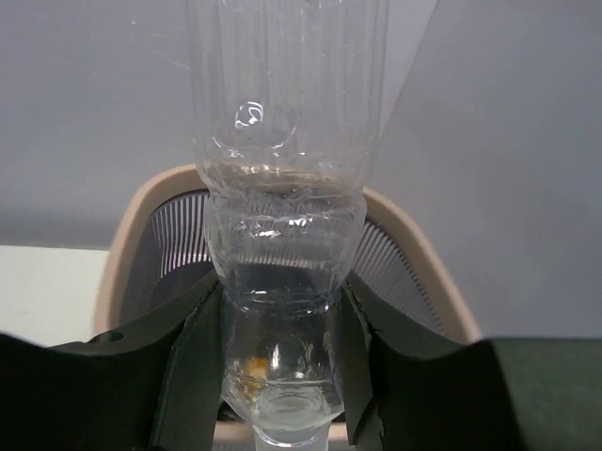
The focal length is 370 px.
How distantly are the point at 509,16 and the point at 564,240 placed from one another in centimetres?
27.3

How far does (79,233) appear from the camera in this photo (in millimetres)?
657

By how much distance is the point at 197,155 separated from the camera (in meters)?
0.610

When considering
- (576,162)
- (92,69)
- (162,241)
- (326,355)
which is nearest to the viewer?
(326,355)

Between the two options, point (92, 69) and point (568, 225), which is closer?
point (568, 225)

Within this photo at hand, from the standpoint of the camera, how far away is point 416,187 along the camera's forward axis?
570mm

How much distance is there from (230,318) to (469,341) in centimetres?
19.4

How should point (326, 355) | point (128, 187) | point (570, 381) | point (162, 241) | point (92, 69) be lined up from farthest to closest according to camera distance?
1. point (128, 187)
2. point (92, 69)
3. point (162, 241)
4. point (326, 355)
5. point (570, 381)

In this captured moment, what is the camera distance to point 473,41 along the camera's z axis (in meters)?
0.475

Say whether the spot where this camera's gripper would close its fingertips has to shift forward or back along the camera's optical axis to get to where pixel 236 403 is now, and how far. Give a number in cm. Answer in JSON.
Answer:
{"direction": "back", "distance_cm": 2.3}

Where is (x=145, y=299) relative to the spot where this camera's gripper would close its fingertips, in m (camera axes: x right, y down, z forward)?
(-0.114, 0.036, 0.133)

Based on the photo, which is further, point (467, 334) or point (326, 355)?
point (467, 334)

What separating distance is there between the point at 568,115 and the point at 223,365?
0.400 m

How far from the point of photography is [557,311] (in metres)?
0.347

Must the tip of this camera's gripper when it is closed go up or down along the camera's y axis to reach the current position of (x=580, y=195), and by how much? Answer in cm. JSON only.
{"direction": "up", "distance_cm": 4.9}

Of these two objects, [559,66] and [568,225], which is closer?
[568,225]

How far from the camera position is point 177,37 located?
50.3cm

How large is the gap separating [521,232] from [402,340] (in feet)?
1.256

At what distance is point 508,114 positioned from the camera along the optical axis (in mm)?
417

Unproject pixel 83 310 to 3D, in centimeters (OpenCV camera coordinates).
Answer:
(-32.0, 11.7, 53.5)

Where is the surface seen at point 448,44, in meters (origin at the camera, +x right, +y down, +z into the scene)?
(0.210, -0.267, 0.521)

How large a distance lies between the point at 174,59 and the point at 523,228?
1.635ft

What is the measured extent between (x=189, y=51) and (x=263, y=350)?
0.512 meters

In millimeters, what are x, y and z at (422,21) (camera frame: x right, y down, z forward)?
(186, -323, 560)

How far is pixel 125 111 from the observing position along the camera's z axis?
0.547 meters

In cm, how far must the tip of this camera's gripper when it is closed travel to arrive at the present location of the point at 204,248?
23.7

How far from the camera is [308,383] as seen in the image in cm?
12.3
